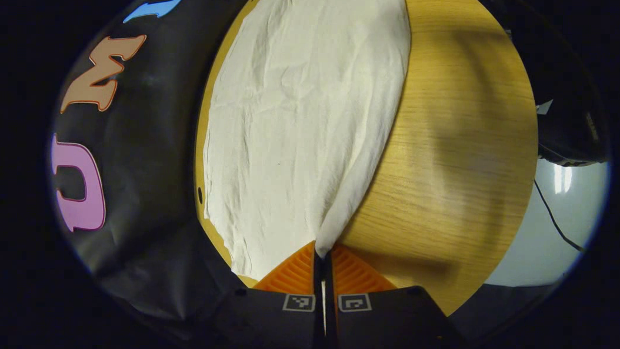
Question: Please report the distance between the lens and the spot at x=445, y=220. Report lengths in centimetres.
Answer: 7.3cm

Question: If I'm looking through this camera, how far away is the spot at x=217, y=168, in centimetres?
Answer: 29.6cm

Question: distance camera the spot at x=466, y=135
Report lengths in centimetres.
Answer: 6.2cm

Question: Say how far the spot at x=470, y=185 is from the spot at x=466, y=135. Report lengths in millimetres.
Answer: 27mm

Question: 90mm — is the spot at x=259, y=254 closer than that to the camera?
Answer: no

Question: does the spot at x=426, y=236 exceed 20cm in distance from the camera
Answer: no

